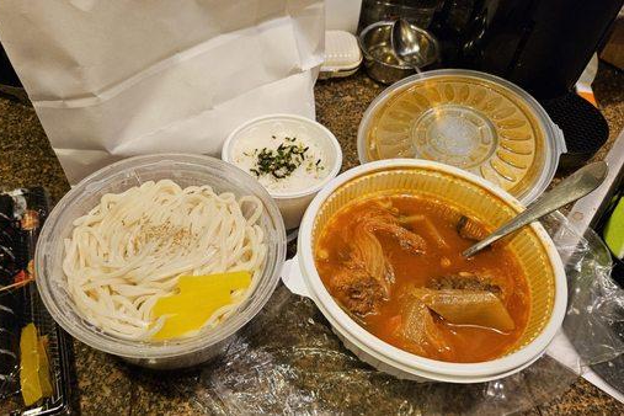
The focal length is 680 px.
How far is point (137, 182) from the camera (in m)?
0.562
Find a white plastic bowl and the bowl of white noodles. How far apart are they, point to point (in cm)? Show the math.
White plastic bowl: at (389, 353), depth ≈ 43.9 cm
Bowl of white noodles: at (154, 252), depth ≈ 52.1 cm
Gap in the image plane ≈ 17.3 cm
Depth gap = 52.1 - 43.9 = 8.2 cm
Total distance = sqrt(gap in the image plane^2 + depth gap^2) = sqrt(17.3^2 + 8.2^2) = 19.1 cm
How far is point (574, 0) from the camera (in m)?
0.548
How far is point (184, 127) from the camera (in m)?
0.565
